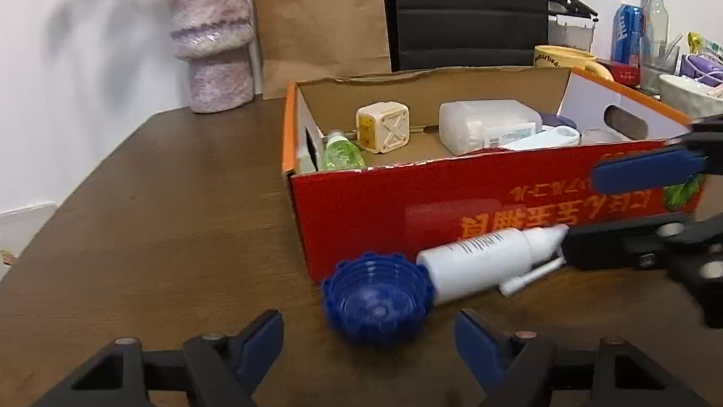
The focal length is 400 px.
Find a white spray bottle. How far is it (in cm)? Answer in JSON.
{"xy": [485, 260], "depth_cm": 19.9}
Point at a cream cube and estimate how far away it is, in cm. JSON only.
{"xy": [383, 126], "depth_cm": 36.7}
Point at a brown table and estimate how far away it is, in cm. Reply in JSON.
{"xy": [158, 209], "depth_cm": 32.6}
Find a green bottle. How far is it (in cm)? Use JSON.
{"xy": [341, 152], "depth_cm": 32.3}
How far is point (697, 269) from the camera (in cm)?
8.9
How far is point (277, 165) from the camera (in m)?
0.384
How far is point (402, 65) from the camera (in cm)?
57.9
